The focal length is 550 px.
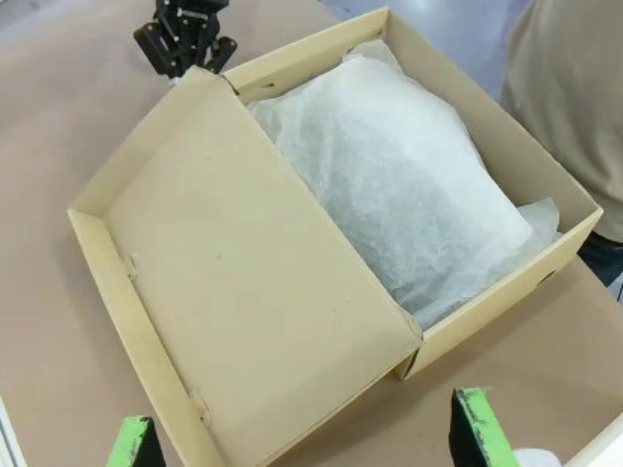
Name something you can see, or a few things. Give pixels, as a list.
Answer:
- box (323, 237)

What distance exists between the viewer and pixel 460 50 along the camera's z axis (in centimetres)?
177.1

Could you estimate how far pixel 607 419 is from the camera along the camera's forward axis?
1.390 ft

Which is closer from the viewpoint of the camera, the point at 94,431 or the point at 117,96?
the point at 94,431

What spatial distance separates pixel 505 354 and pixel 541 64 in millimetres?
293

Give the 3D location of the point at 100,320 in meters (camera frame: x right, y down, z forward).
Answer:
(-0.223, 0.092, 0.552)

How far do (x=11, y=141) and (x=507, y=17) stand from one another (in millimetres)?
1726

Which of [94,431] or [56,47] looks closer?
[94,431]

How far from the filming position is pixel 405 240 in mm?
460

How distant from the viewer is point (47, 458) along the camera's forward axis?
48.4 cm

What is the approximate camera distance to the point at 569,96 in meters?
0.501

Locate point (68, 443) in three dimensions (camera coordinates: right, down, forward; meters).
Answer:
(-0.242, 0.210, 0.489)

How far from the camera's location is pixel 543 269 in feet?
1.433

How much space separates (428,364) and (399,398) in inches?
1.57

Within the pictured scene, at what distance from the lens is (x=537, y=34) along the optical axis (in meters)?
0.514

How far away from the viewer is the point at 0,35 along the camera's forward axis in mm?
2036

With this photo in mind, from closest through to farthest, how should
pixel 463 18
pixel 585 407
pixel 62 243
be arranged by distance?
pixel 585 407 < pixel 62 243 < pixel 463 18

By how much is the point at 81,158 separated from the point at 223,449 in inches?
16.54
